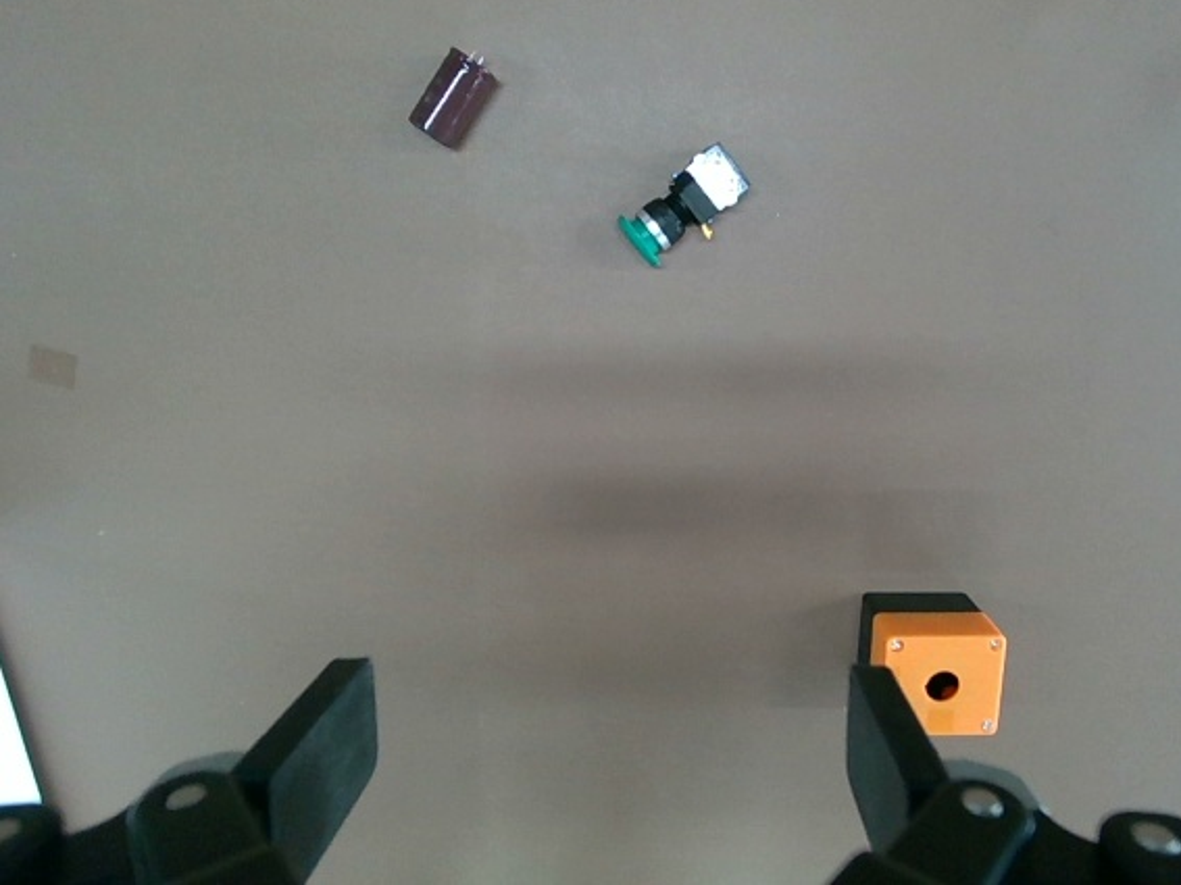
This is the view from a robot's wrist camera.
> If I poke the right side of the dark maroon cylinder at (455, 94), as seen in the image, does it move closer to the green-capped button at (680, 213)?
No
> With zero at the image's left edge, would a horizontal ruler reading at the green-capped button at (680, 213) exceed one at the dark maroon cylinder at (455, 94)?
Yes
> To set a cup down right next to the orange box at (938, 667), which side of the image should it go on, right or left?
Right
> If the gripper is at the image centre, which way, left or right, must it move in the image to get away from the orange box at (938, 667)?
Left
